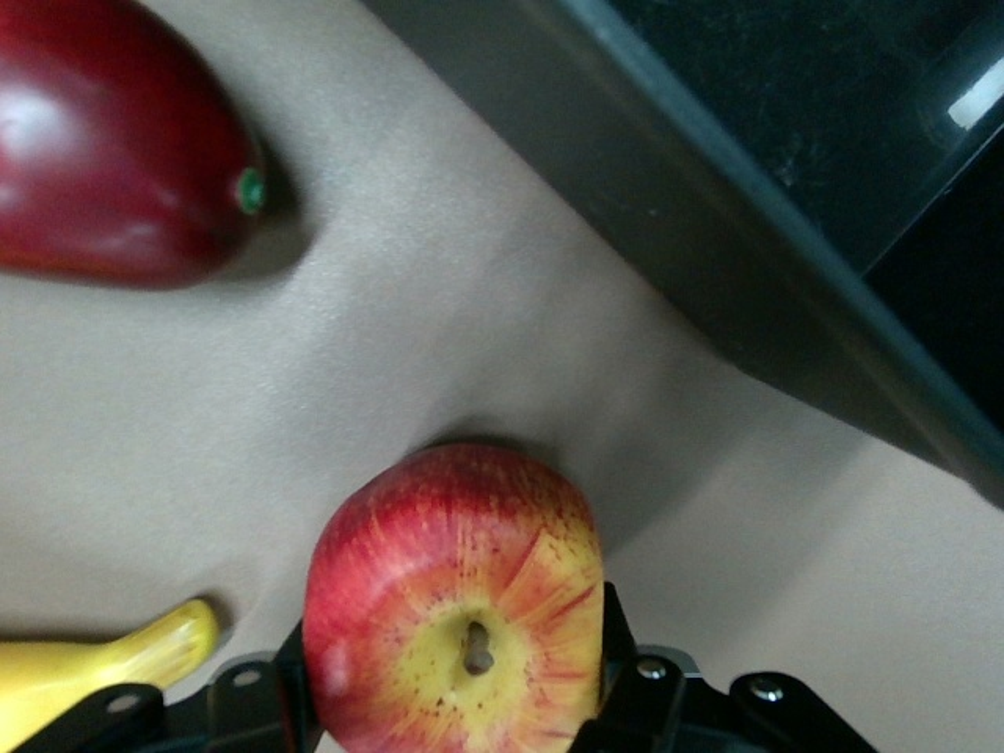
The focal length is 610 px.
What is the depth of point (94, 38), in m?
0.11
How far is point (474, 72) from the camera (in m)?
0.12
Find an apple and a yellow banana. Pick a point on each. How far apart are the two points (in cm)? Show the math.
Apple: at (455, 603), depth ≈ 11.4 cm
Yellow banana: at (43, 675), depth ≈ 15.2 cm
Difference across the image ≈ 11.2 cm
Depth difference = 15.2 - 11.4 = 3.8 cm
Straight-line distance = √(difference across the image² + depth difference²) = √(11.2² + 3.8²) = 11.8 cm
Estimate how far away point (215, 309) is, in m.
0.16
